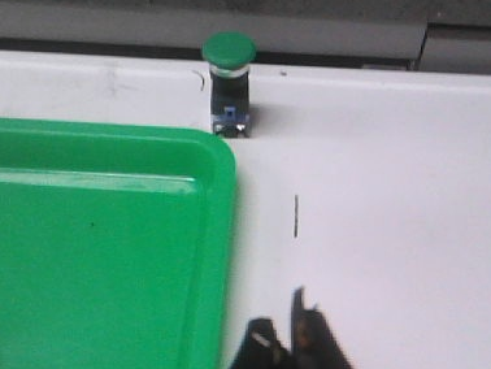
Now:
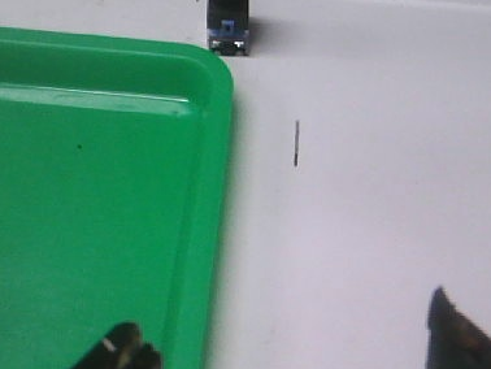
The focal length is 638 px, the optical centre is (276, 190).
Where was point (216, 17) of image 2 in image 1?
[219, 104]
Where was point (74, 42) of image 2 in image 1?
[89, 129]
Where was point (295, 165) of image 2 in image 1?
[295, 237]
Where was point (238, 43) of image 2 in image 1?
[240, 126]
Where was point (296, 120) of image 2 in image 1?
[295, 195]
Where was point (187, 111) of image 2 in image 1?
[193, 189]
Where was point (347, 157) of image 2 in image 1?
[344, 228]
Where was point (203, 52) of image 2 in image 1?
[207, 136]
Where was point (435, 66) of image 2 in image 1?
[423, 144]
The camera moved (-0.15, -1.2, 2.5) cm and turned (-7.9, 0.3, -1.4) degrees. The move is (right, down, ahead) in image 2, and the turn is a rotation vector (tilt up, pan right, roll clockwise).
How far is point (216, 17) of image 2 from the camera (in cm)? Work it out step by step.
In image 1: (219, 104)
Lens distortion: small
Corrected for the turn = (219, 104) rotated by (7.9, -0.3, 1.4) degrees = (217, 11)
Disparity in y = 11 - 17 = -6 px, too small to triangulate
Depth ≈ 43.3 cm
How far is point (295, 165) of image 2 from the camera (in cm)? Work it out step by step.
In image 1: (295, 237)
Lens distortion: small
Corrected for the turn = (295, 237) rotated by (7.9, -0.3, 1.4) degrees = (292, 149)
Disparity in y = 149 - 165 = -16 px
Pixels from centre = 149 - 190 = -41 px
Depth = (focal length × move down - pixels from centre × move ahead) / disparity = (638 × (-1.2) - (-41) × 2.5) / (-16) = (-765.6 - (-102.5)) / (-16) = -663.1 / (-16) = 41.4 cm
